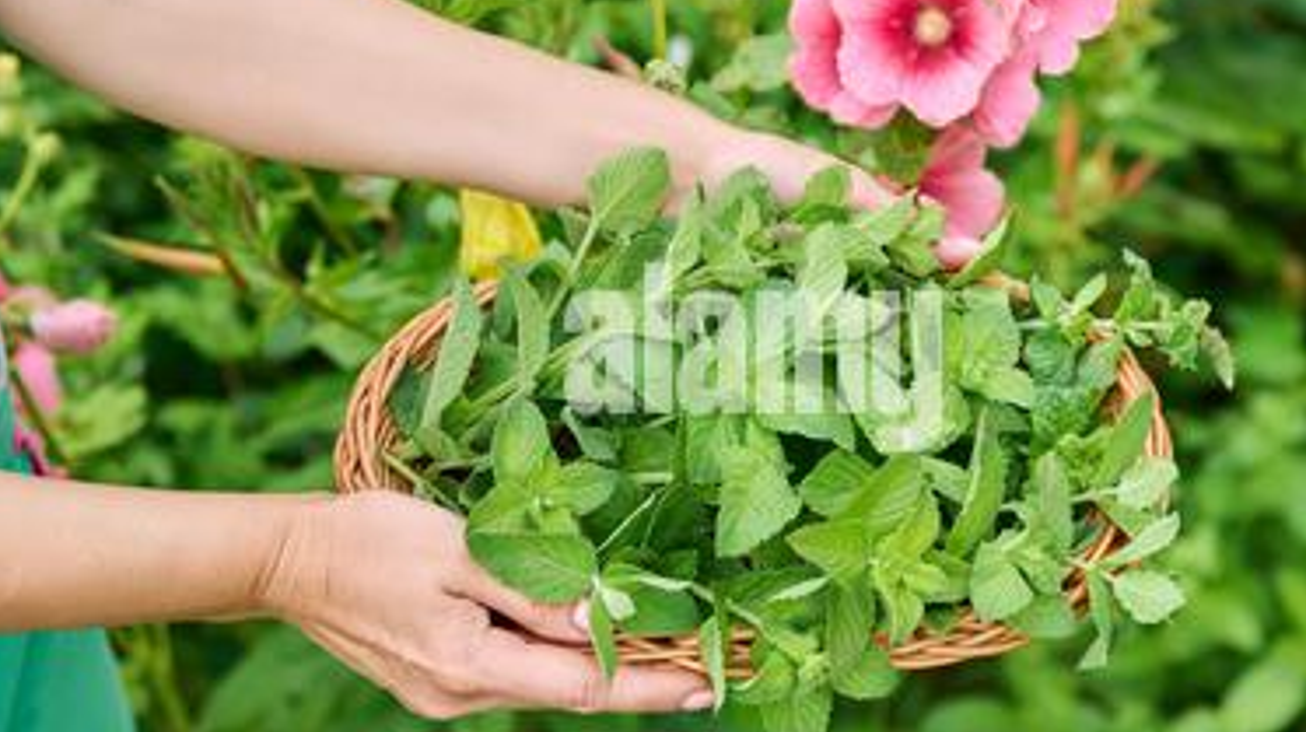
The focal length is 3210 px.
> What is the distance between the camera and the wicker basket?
Roughly 1.19 m
